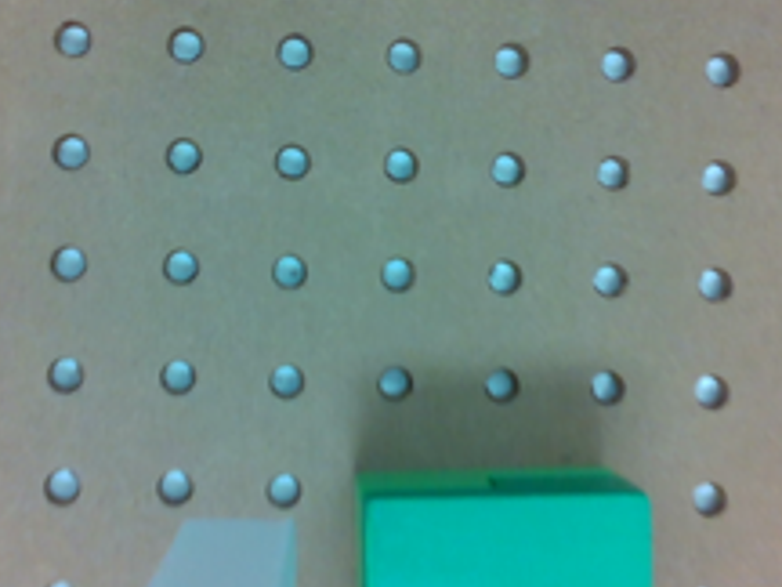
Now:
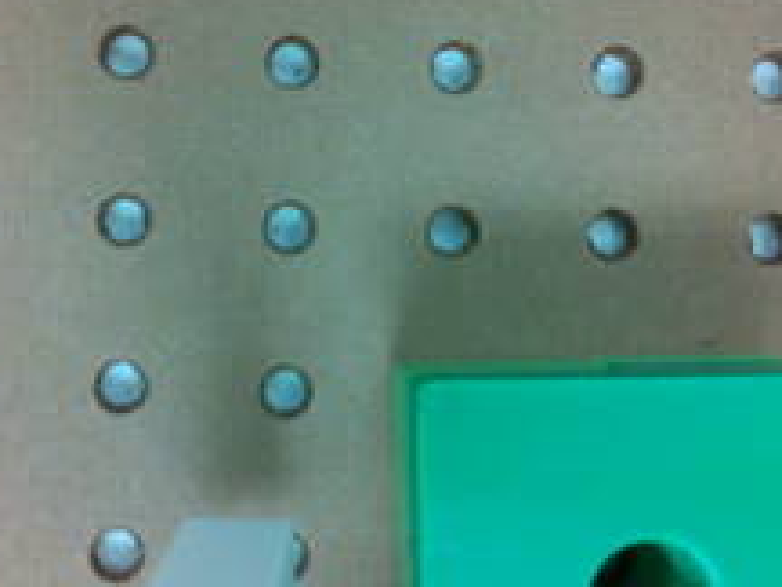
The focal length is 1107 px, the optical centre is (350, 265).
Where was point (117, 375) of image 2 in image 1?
[172, 478]
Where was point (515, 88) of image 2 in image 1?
[437, 289]
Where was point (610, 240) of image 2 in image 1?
[500, 388]
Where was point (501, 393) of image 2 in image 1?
[418, 507]
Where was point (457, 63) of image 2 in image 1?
[400, 269]
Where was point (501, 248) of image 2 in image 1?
[428, 394]
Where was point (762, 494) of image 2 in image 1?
[580, 569]
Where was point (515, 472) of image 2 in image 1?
[427, 557]
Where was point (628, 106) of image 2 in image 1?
[512, 301]
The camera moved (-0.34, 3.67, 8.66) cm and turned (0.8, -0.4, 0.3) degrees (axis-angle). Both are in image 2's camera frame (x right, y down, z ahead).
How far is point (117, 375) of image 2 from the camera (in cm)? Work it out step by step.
Match in image 1: (172, 478)
Lens distortion: small
With the camera's turn undone = (172, 478) rotated by (-0.8, 0.4, -0.3) degrees = (181, 495)
Parallax in y = 495 − 375 = 120 px
Pixels from centre = 495 − 265 = 230 px
Depth = (focal length × move down − pixels from centre × move ahead) ÷ parallax = (1107 × 3.67 − 230 × 8.66) ÷ 120 = (4062.69 − 1991.8) ÷ 120 = 2070.89 ÷ 120 = 17.3 cm
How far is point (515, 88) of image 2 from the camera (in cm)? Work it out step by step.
Match in image 1: (437, 289)
Lens distortion: small
With the camera's turn undone = (437, 289) rotated by (-0.8, 0.4, -0.3) degrees = (445, 304)
Parallax in y = 304 − 88 = 216 px
Pixels from centre = 304 − 265 = 39 px
Depth = (focal length × move down − pixels from centre × move ahead) ÷ parallax = (1107 × 3.67 − 39 × 8.66) ÷ 216 = (4062.69 − 337.74) ÷ 216 = 3724.95 ÷ 216 = 17.2 cm
